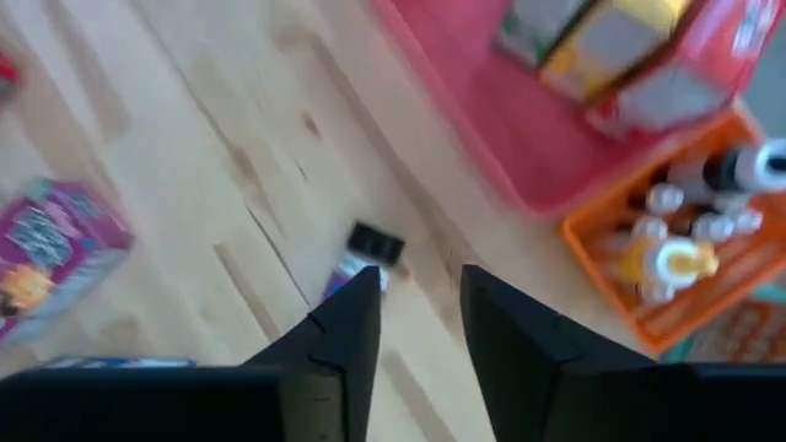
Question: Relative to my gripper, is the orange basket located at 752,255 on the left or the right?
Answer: right

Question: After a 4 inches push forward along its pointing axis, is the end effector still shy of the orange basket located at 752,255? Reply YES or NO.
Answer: YES.

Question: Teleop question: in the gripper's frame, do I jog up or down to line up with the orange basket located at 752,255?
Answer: Down.

